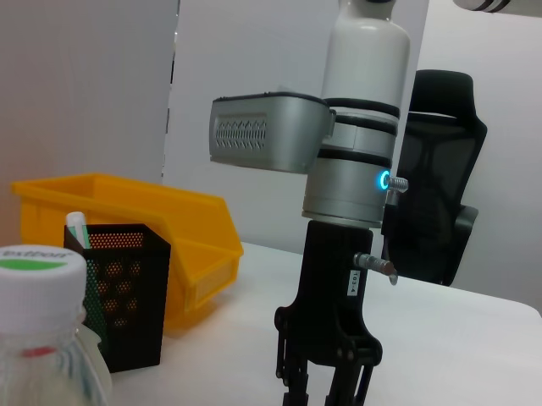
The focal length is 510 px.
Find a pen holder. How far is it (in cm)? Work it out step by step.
Position in the image: (127, 257)
Endpoints: (116, 224), (121, 370)
Apparent size = sqrt((121 - 116)^2 + (370 - 224)^2) = 146 px
Actual size: about 12.8 cm
Distance = focal length * actual size / apparent size = 510 * 12.8 / 146 = 44.7 cm
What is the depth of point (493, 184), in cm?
246.1
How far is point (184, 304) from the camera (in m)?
0.49
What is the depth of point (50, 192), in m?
0.52
